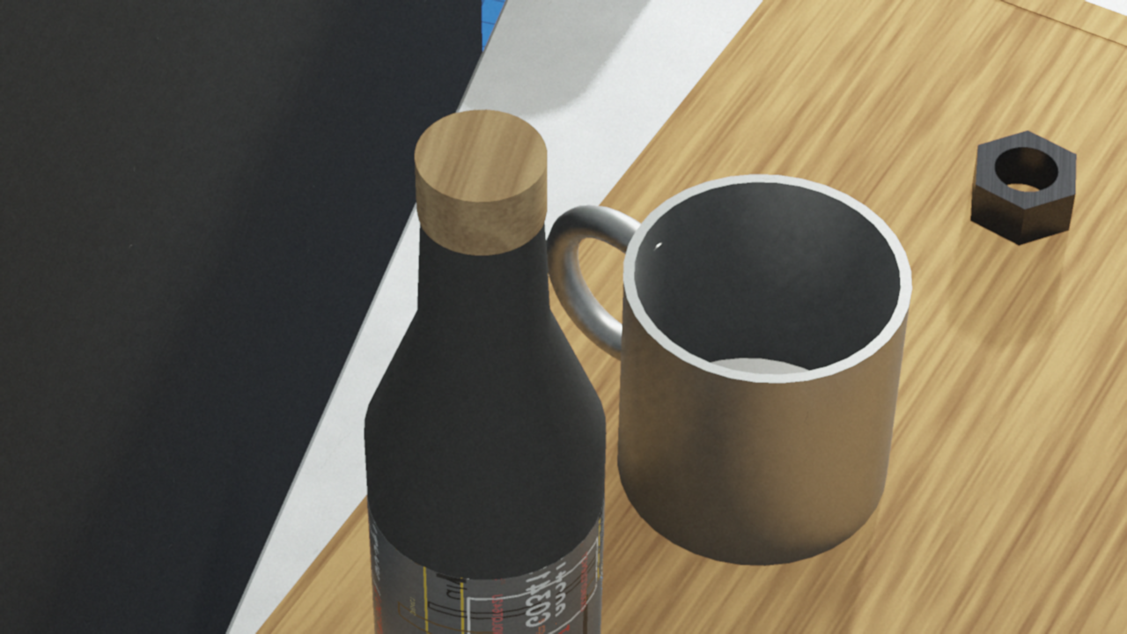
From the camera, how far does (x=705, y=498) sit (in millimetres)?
899

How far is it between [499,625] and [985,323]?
264 mm

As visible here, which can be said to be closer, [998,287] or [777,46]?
[998,287]

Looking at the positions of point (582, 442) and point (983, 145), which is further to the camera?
point (983, 145)

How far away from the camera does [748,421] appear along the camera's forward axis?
0.87 meters

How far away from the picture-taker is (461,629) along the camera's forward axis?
0.78 metres

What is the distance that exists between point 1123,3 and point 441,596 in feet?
2.80

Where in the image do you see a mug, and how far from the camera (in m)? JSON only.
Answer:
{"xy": [758, 313], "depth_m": 0.952}

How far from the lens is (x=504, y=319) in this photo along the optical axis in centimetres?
72.0

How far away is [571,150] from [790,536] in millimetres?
588

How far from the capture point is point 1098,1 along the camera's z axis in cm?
153.8

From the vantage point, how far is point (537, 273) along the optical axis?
71.8cm

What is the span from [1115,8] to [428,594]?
33.37 inches

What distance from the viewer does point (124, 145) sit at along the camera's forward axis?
4.123 ft

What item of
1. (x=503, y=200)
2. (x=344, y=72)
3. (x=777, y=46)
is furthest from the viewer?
(x=344, y=72)

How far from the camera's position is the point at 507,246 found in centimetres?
70.3

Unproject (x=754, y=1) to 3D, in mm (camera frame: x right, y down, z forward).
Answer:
(95, -157, 1548)

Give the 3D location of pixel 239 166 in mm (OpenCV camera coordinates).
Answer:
(-147, -68, 1419)
